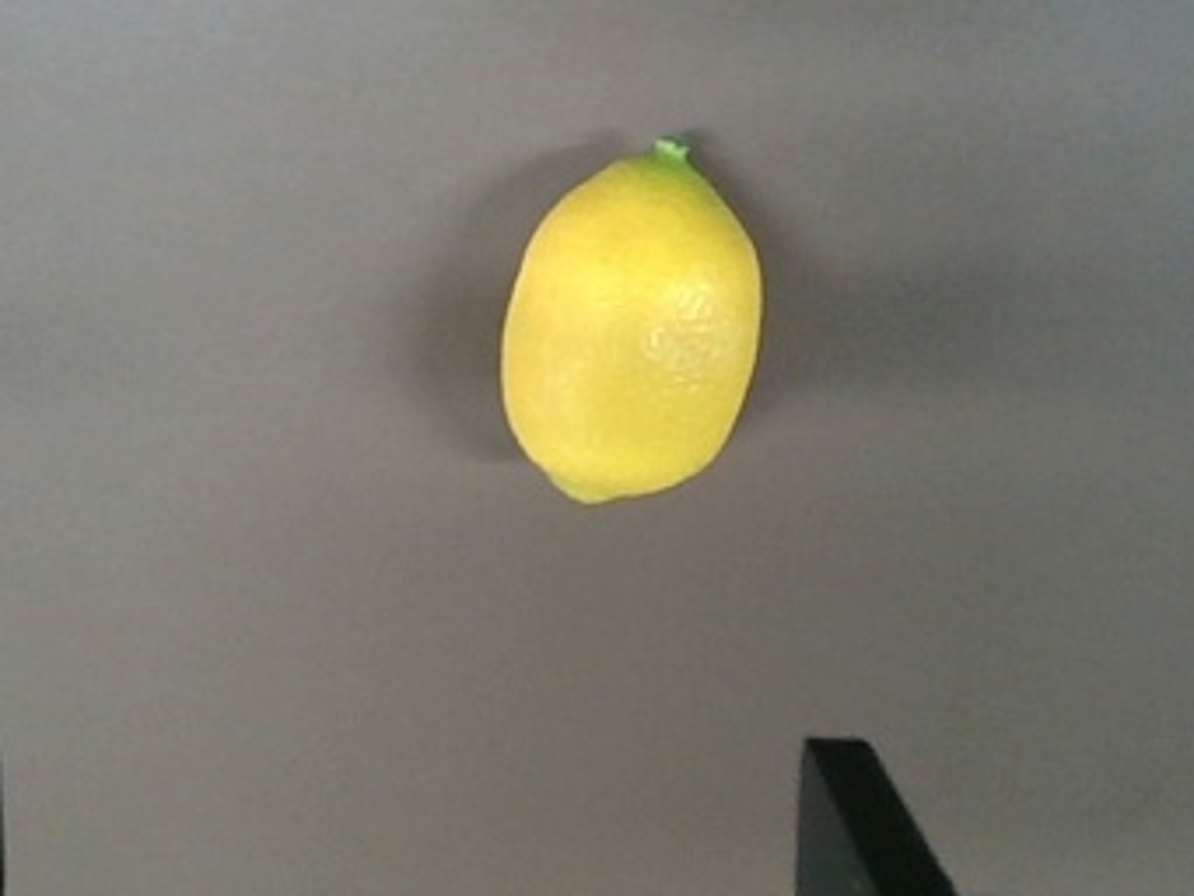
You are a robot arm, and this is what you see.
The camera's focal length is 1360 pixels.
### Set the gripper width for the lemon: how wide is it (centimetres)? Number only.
7.2

